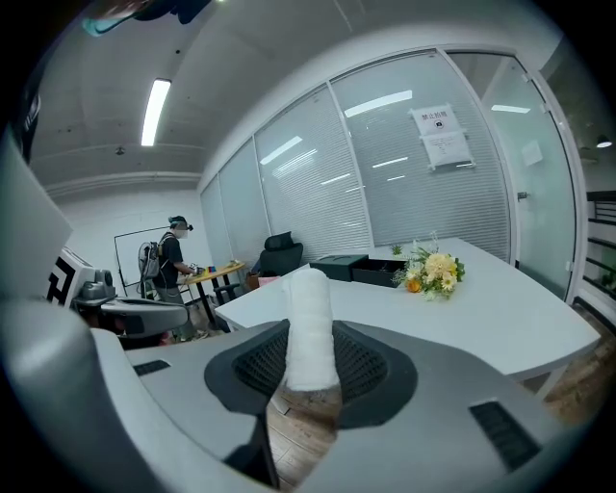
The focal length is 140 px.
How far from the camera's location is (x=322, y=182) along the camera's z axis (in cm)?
124.5

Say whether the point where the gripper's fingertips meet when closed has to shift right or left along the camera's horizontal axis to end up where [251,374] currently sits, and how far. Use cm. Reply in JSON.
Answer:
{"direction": "left", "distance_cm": 2.3}

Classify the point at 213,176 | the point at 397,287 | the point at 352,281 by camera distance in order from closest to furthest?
the point at 397,287 → the point at 352,281 → the point at 213,176

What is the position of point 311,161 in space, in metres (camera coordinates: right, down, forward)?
(0.009, -0.831, 1.261)

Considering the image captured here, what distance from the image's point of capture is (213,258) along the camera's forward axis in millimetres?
2945

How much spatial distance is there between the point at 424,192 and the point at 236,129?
8.708 feet

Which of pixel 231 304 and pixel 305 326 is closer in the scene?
pixel 305 326

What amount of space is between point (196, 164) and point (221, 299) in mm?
3430

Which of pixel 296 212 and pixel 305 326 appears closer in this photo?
pixel 305 326

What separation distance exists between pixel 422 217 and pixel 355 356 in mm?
1170

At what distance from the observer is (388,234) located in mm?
1050

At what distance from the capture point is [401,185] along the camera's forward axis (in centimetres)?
92.4

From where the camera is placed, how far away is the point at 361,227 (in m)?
1.15

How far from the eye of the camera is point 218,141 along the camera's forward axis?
82.92 inches

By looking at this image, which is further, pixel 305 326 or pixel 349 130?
pixel 349 130

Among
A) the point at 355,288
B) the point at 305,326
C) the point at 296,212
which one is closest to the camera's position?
the point at 305,326

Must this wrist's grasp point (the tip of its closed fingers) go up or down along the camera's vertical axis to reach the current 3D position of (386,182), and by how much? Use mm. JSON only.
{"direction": "up", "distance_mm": 557}

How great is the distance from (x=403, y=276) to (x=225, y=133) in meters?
3.16

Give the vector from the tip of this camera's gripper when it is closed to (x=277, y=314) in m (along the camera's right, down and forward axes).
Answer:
(-0.093, 0.148, 0.309)

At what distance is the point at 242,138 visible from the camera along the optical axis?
1.73 meters

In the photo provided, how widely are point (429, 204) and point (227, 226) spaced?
2701mm

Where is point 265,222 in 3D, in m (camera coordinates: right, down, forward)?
(-0.561, -0.318, 1.740)

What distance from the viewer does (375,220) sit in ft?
3.55

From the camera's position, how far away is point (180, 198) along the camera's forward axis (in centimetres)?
260.1

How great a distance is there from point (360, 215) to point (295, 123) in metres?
1.20

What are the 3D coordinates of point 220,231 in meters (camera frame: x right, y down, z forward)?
(-1.680, -0.319, 2.468)

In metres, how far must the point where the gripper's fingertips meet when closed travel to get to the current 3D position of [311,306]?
0.01
